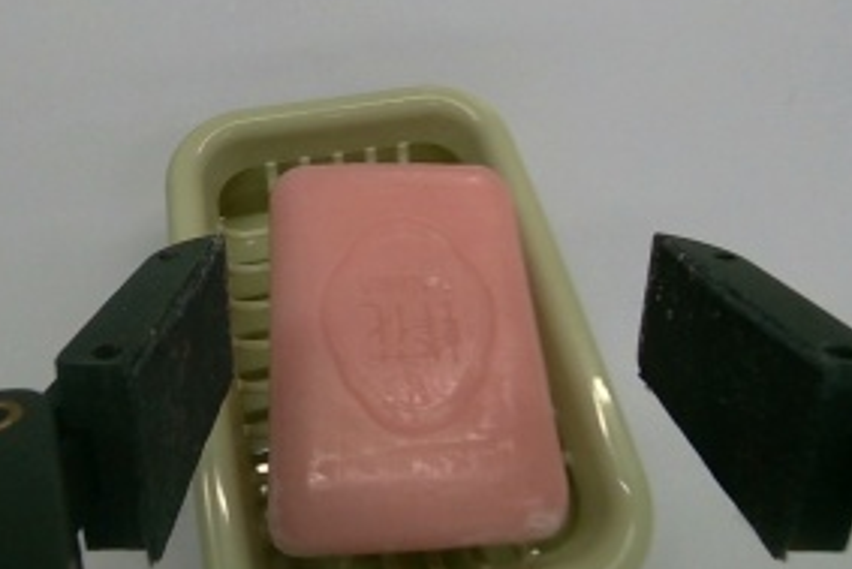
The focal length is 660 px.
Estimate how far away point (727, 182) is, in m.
0.198
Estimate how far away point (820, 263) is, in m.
0.186
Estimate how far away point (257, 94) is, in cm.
20.4
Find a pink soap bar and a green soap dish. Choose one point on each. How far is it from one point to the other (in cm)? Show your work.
Pink soap bar: at (413, 435), depth ~ 11.1 cm
Green soap dish: at (416, 124), depth ~ 16.8 cm
Difference in the image plane ~ 6.3 cm
Depth difference = 16.8 - 11.1 = 5.7 cm
Distance = sqrt(difference in the image plane**2 + depth difference**2) = sqrt(6.3**2 + 5.7**2) = 8.5 cm
